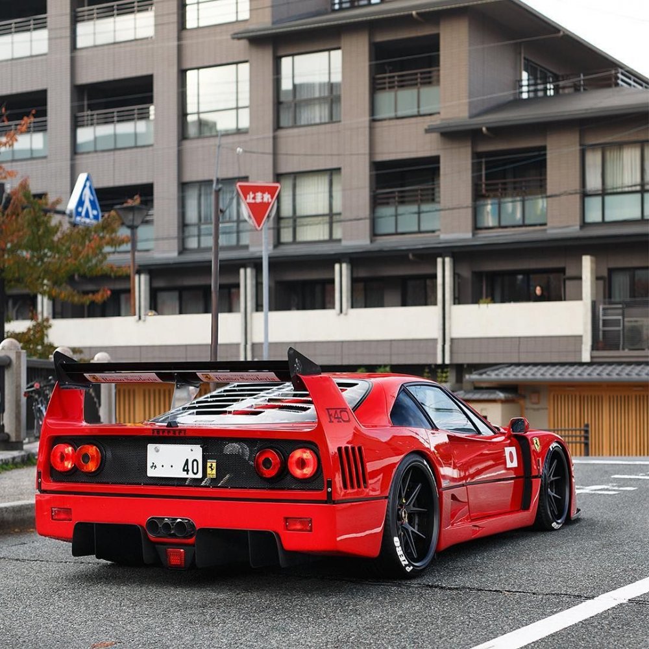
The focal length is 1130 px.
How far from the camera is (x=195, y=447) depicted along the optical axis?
6.26 meters

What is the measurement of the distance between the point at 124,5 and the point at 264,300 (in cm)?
1713

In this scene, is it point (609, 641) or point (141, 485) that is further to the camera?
point (141, 485)

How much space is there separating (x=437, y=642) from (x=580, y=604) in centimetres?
110

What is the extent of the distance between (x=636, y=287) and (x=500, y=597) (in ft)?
92.1

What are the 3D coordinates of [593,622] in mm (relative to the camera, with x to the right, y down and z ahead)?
(1266, 1403, 5305)

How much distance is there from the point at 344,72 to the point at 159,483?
30618 millimetres

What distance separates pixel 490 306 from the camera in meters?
32.9

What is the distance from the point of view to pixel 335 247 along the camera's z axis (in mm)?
35531

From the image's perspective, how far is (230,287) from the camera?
1528 inches

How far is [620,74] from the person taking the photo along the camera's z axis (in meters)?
40.3

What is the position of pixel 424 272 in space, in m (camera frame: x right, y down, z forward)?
(3.12, -1.60, 35.06)

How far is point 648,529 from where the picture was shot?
8562mm

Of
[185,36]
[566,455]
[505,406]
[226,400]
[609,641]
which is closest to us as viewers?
[609,641]

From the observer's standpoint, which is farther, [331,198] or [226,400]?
[331,198]

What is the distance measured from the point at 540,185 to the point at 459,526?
92.2 feet

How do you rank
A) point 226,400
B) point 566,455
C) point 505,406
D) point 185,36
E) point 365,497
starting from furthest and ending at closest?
point 185,36 → point 505,406 → point 566,455 → point 226,400 → point 365,497

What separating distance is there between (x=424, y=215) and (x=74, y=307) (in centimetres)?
1415

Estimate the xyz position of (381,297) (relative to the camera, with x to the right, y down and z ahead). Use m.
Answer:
(1.84, -0.87, 36.53)

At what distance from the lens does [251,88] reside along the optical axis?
122ft

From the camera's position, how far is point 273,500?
5.99m

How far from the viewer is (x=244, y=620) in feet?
18.0

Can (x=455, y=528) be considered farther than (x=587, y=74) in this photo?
No
